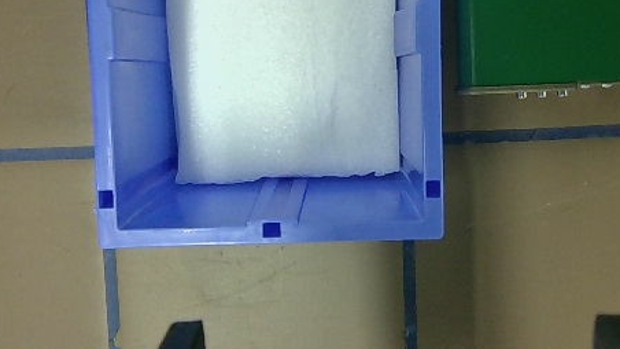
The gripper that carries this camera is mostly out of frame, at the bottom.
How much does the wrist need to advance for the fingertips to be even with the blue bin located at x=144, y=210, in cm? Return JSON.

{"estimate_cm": 24.1}

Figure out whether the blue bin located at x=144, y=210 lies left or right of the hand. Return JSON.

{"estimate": "left"}

